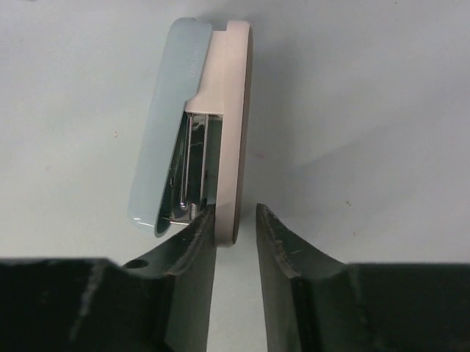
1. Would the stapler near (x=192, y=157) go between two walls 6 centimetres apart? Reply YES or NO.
YES
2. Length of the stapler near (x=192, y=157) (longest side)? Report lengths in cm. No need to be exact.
9 centimetres
